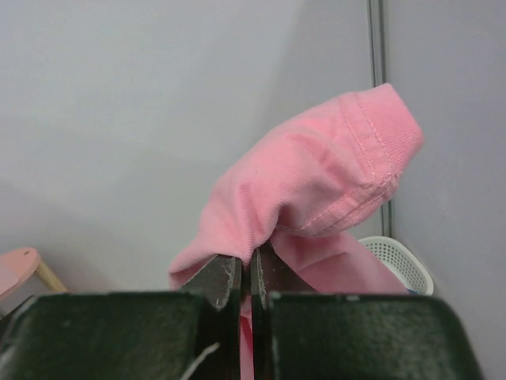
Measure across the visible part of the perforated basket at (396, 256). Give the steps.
True size ≈ 19.2 cm
Edges: (375, 236), (432, 293)
Size in pixels = √((432 − 375)² + (293 − 236)²) = 81 px
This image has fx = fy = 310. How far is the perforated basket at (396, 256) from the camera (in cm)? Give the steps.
Depth = focal length × true size / size in pixels = 310 × 19.2 / 81 = 73.5 cm
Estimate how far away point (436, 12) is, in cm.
44.2
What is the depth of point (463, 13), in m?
0.396
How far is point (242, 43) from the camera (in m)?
0.618
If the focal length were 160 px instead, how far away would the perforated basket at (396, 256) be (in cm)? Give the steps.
Depth = focal length × true size / size in pixels = 160 × 19.2 / 81 = 37.9 cm
